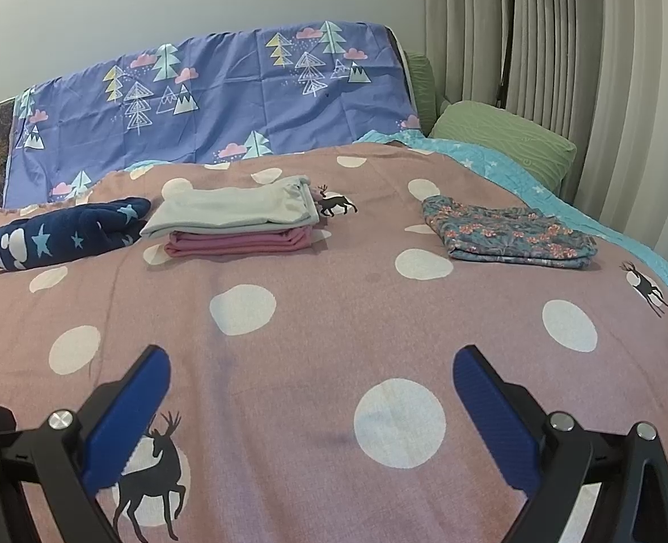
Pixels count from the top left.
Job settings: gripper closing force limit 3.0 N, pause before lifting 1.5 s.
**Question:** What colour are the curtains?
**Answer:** Light grey

**Question:** Estimate how far from the lens point (592, 188) is. (Unit: mm) Format: JSON
**Answer:** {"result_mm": 814}

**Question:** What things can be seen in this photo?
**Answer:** Folded cloths, bed covers, pillows, curtains, gripper jaws

**Question:** Say whether the purple tree-print sheet near (208, 109) sits closer to the lens than the folded floral garment near (507, 234) does. Format: JSON
**Answer:** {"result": false}

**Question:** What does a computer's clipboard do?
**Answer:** It temporarily holds copied or cut data so that it can be pasted somewhere else.

**Question:** whats closer to the camera the navy star-print garment near (65, 237) or point (584, 70)
Format: JSON
**Answer:** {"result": "navy star-print garment near (65, 237)"}

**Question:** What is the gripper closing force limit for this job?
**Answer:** The gripper closing force limit is 3.0 N.

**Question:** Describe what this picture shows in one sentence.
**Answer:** A gripper with two blue-padded jaws is held over a bed with a pink deer-and-dot cover, where several folded pieces of cloth are laid out.

**Question:** Give me the depth of the green pillow near (503, 137). (Unit: mm) Format: JSON
**Answer:** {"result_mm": 852}

